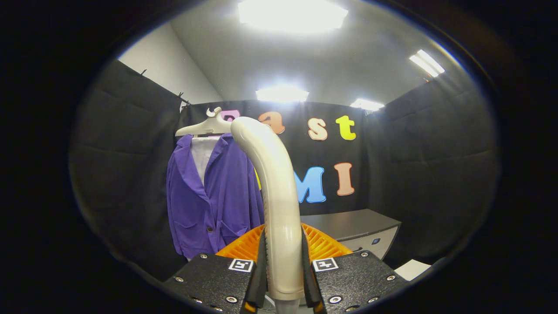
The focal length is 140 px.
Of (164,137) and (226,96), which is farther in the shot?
(226,96)

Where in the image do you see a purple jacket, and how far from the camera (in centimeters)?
(213, 196), 41.8 centimeters

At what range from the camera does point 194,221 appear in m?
0.393

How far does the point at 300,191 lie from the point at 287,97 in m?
2.725

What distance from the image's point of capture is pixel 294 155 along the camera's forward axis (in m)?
1.062

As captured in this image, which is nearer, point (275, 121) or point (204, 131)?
point (204, 131)

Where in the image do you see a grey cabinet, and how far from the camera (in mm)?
[348,226], 497 mm

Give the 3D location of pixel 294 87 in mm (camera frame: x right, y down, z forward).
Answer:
(255, -1967, 2827)

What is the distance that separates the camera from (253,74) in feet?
7.763

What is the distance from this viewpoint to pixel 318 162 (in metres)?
1.059

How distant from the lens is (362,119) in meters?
1.148

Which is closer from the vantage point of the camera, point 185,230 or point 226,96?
point 185,230

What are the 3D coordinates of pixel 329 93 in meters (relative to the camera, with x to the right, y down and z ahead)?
(1.124, -1.907, 2.952)

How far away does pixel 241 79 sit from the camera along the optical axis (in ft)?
8.242

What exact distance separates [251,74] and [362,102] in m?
2.705

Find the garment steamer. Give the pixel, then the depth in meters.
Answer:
(273,183), 0.114 meters

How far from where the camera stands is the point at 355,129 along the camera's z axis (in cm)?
112.7

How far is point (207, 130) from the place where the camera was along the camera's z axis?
19.32 inches

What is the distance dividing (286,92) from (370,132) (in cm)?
251.5

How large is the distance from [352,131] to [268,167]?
122.4 centimetres

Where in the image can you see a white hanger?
(205, 127)
